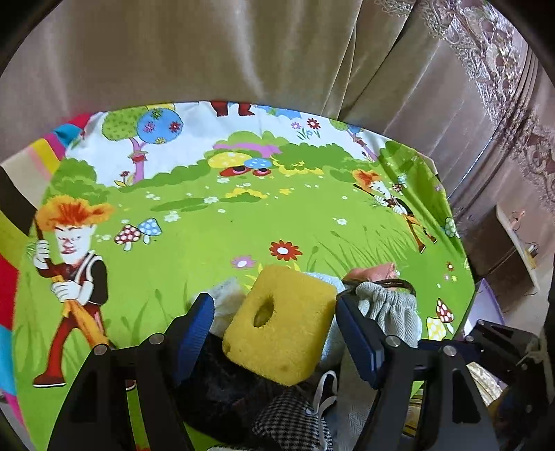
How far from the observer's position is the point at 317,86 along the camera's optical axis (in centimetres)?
43.4

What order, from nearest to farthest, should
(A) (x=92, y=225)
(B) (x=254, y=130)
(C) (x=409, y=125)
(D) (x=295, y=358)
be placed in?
(D) (x=295, y=358), (A) (x=92, y=225), (B) (x=254, y=130), (C) (x=409, y=125)

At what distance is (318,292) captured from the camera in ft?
0.392

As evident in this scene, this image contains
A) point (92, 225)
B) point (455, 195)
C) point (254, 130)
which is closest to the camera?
point (92, 225)

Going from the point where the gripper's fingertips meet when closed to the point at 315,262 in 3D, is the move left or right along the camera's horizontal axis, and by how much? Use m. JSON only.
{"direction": "right", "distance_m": 0.055}

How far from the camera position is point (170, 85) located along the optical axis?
0.306 m

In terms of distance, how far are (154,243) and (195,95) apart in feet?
1.101

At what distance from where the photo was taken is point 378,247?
327mm

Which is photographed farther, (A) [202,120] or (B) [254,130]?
(B) [254,130]

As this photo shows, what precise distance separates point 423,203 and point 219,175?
1.682 ft

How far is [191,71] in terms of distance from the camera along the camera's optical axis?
296mm

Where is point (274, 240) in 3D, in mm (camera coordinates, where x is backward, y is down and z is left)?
(-279, 1, -1)

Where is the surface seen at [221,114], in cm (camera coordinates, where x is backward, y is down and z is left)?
(-40.8, -27.9, 11.7)

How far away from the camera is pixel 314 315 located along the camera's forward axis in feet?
0.366

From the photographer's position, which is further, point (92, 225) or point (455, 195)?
point (455, 195)

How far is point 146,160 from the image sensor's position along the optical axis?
324 millimetres

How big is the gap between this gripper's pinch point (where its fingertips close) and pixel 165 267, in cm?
14.6

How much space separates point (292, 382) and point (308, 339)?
27 mm

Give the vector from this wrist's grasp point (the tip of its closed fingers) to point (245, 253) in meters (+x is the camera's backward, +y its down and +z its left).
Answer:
(-0.124, -0.018, 0.033)

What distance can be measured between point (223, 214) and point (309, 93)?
411mm

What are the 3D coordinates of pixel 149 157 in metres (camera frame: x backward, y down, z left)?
(-0.332, -0.155, 0.232)

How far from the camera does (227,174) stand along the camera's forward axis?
1.143 ft

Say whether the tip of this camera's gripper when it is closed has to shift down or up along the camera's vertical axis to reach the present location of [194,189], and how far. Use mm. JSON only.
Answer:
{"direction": "up", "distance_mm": 111}

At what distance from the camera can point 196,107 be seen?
377 millimetres

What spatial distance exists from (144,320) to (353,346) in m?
0.189

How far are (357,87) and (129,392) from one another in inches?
29.85

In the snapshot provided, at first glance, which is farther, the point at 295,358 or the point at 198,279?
the point at 198,279
